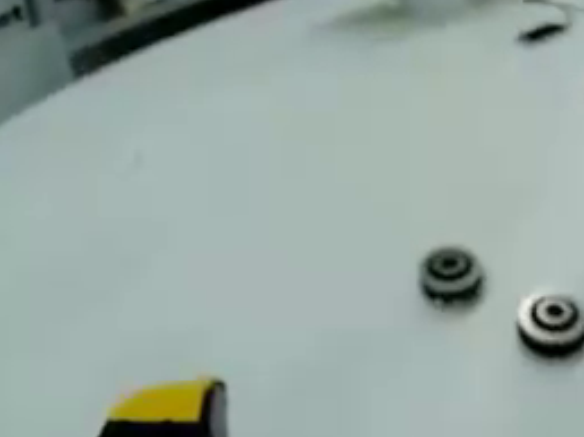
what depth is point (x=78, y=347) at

about 35.8 cm

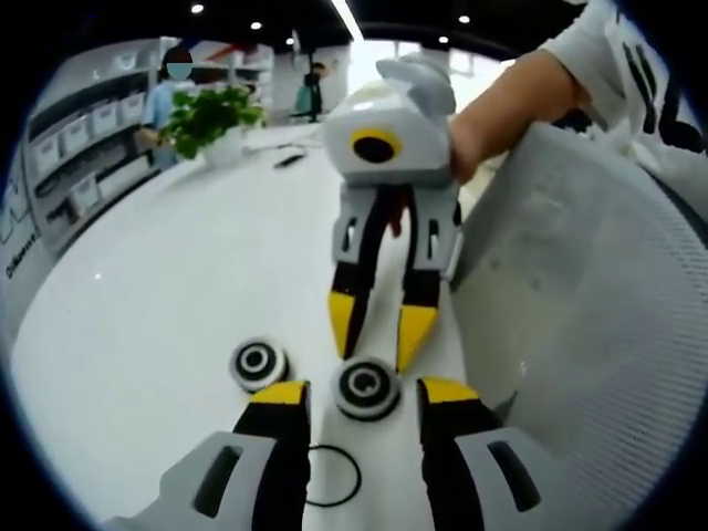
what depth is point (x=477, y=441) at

about 4.9 cm

